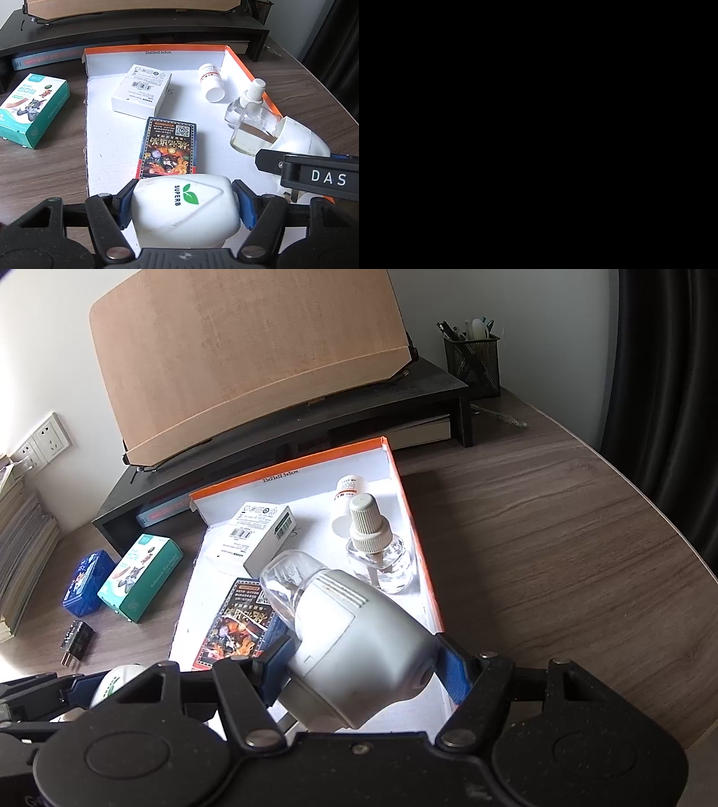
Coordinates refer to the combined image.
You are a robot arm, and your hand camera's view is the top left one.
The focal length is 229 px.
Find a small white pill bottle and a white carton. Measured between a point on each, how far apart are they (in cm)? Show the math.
Small white pill bottle: pixel (211, 82), depth ≈ 31.2 cm
White carton: pixel (142, 93), depth ≈ 27.7 cm
Gap in the image plane ≈ 9.2 cm
Depth gap = 31.2 - 27.7 = 3.5 cm
Straight-line distance = √(gap in the image plane² + depth gap²) = √(9.2² + 3.5²) = 9.8 cm
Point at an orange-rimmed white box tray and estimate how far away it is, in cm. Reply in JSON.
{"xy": [157, 47], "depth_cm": 32.7}
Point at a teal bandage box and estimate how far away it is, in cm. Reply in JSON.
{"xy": [30, 109], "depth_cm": 22.6}
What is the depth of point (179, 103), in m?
0.31
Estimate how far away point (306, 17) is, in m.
0.68
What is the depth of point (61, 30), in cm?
27.5
